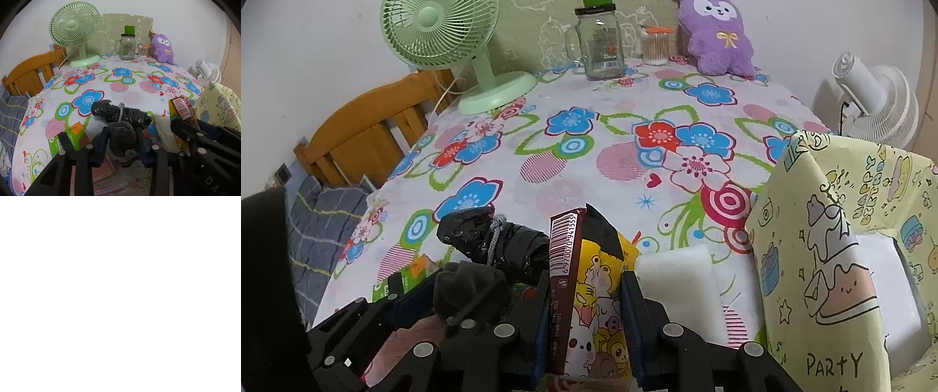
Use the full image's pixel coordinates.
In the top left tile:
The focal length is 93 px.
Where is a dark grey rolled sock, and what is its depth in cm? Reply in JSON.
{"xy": [122, 135], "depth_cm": 9.6}
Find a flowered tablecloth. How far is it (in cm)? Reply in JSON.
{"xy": [120, 84], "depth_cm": 26.8}
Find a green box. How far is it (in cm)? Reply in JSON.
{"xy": [71, 138], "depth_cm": 12.3}
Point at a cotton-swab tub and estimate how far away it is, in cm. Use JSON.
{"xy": [142, 51], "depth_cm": 47.6}
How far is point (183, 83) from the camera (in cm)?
29.8
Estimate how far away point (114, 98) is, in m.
0.224
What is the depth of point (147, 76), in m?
0.314
